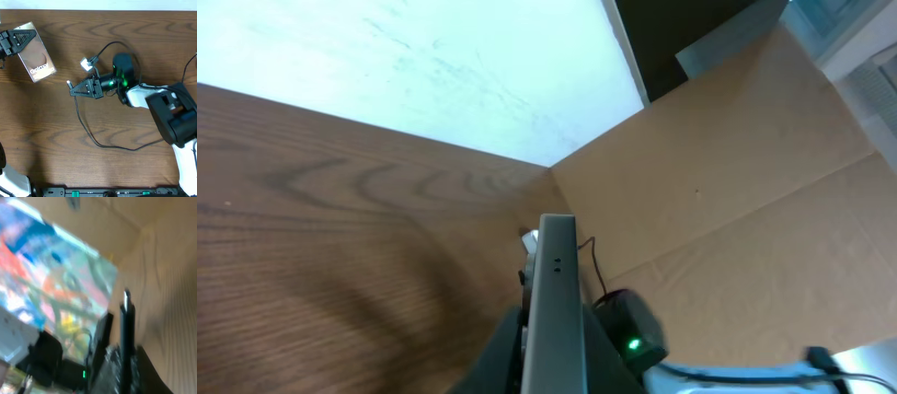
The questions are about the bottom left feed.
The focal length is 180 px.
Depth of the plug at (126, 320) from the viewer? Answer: From the lens, the plug at (126, 320) is about 8.3 cm away.
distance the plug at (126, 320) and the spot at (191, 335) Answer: A straight line from the plug at (126, 320) to the spot at (191, 335) would be 17.8 cm long.
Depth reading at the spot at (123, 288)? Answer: The spot at (123, 288) appears at a camera distance of 58.4 cm.
